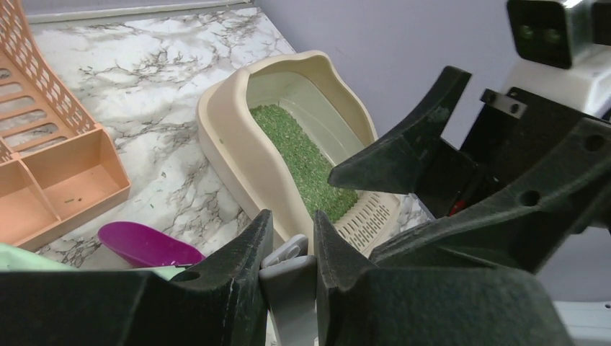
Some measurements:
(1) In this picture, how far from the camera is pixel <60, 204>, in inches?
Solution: 14.9 inches
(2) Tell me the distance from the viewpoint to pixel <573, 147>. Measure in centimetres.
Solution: 13.7 centimetres
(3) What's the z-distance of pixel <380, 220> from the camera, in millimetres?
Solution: 532 millimetres
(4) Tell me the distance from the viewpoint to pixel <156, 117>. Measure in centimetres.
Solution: 50.0 centimetres
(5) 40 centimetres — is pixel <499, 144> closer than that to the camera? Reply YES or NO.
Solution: YES
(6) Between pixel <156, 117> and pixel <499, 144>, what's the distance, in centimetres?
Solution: 48.1 centimetres
